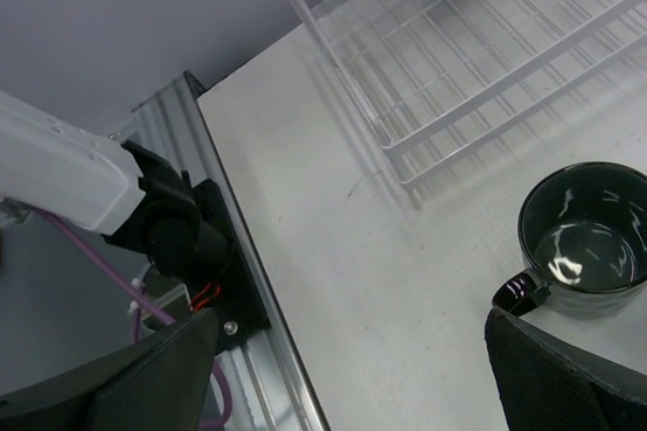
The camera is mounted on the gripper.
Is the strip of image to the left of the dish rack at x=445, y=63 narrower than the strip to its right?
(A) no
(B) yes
(A) no
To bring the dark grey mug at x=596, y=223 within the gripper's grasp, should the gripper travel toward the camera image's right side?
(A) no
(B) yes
(B) yes
